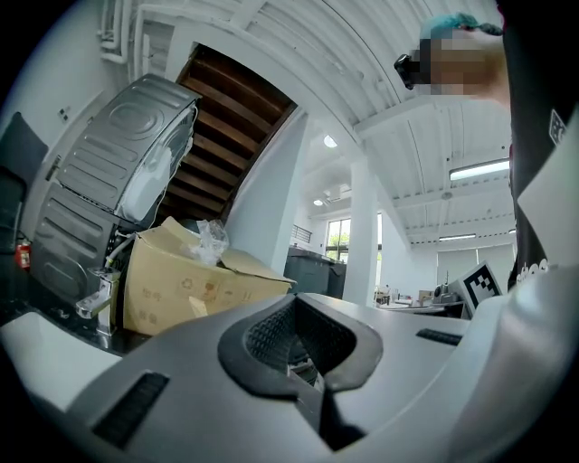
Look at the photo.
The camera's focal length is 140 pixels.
(1) Am I right that the spot at (384, 231) is closer to the camera than the spot at (413, 180), or not?
A: Yes
B: No
Solution: B
(2) Depth reading at the spot at (307, 189)?
A: 4.2 meters
B: 2.5 meters
Solution: A
(3) The spot at (165, 228) is how far from the spot at (416, 188)?
A: 3.6 meters
B: 9.9 meters
C: 5.9 meters
Solution: A
(4) Which is closer to where the photo was taken from, the spot at (416, 188) or the spot at (289, 212)?
A: the spot at (416, 188)
B: the spot at (289, 212)
Solution: B
(5) So how far away from us is the spot at (165, 228) in this picture?
A: 0.6 meters
B: 1.9 meters
C: 1.1 meters
D: 3.5 meters
Solution: A
(6) Is the spot at (317, 262) less than 0.6 meters out from the lens?
A: Yes
B: No
Solution: B
(7) Not the pixel distance, the real one: how far is the spot at (317, 262) from the spot at (413, 180)?
A: 4.5 meters
B: 1.3 meters
C: 2.5 meters
D: 8.1 meters
Solution: C
